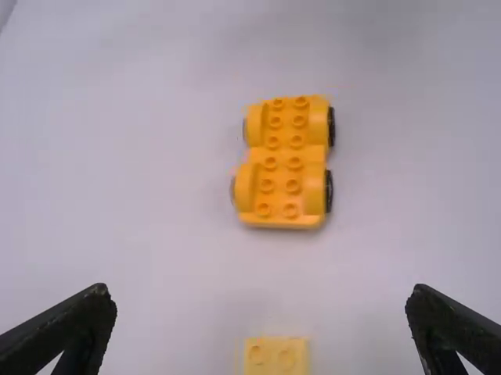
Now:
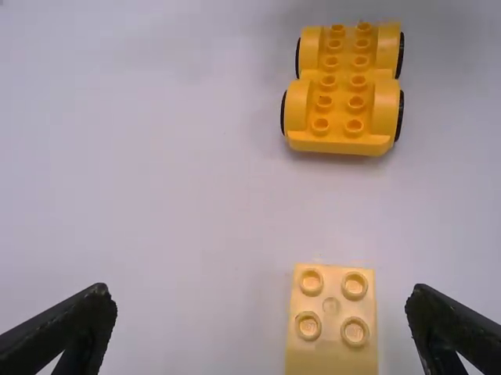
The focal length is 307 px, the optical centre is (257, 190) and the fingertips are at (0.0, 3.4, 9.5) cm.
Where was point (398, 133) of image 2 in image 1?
[330, 207]
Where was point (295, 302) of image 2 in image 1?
[246, 371]
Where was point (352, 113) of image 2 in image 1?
[290, 195]
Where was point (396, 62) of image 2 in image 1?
[327, 137]
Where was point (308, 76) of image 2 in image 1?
[253, 156]
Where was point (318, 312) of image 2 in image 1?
out of view
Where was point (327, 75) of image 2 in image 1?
[269, 155]
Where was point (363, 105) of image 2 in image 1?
[297, 188]
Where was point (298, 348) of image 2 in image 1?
out of view
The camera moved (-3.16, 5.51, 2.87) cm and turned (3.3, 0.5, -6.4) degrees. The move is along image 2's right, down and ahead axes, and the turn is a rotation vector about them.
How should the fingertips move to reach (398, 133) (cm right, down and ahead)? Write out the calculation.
Same point in image 1: (330, 207)
Lens distortion: small
With the camera's turn undone = (330, 207) rotated by (-3.3, -0.5, 6.4) degrees = (324, 233)
Parallax in y = 233 − 133 = 100 px
Pixels from centre = 233 − 190 = 43 px
Depth = (focal length × move down − pixels from centre × move ahead) ÷ parallax = (307 × 5.51 − 43 × 2.87) ÷ 100 = (1691.57 − 123.41) ÷ 100 = 1568.16 ÷ 100 = 15.7 cm
Right of the camera = (x − centre x) × depth ÷ focal length = (398 − 257) × 15.7 ÷ 307 = 7.2 cm
Down from the camera = (y − centre y) × depth ÷ focal length = (133 − 190) × 15.7 ÷ 307 = -2.9 cm
From the fingertips = (right, down, depth) − fingertips = (7.2, -2.9, 15.7) − (0.0, 3.4, 9.5) = (7.2, -6.3, 6.2) cm
Between the fingers? no
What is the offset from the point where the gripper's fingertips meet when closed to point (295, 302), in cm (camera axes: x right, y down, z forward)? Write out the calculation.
Same point in image 1: (246, 371)
Lens distortion: small
With the camera's turn undone = (246, 371) rotated by (-3.3, -0.5, 6.4) degrees = (221, 393)
Parallax in y = 393 − 302 = 91 px
Pixels from centre = 393 − 190 = 203 px
Depth = (focal length × move down − pixels from centre × move ahead) ÷ parallax = (307 × 5.51 − 203 × 2.87) ÷ 91 = (1691.57 − 582.61) ÷ 91 = 1108.96 ÷ 91 = 12.2 cm
Right of the camera = (x − centre x) × depth ÷ focal length = (295 − 257) × 12.2 ÷ 307 = 1.5 cm
Down from the camera = (y − centre y) × depth ÷ focal length = (302 − 190) × 12.2 ÷ 307 = 4.5 cm
From the fingertips = (right, down, depth) − fingertips = (1.5, 4.5, 12.2) − (0.0, 3.4, 9.5) = (1.5, 1.1, 2.7) cm
Between the fingers? no
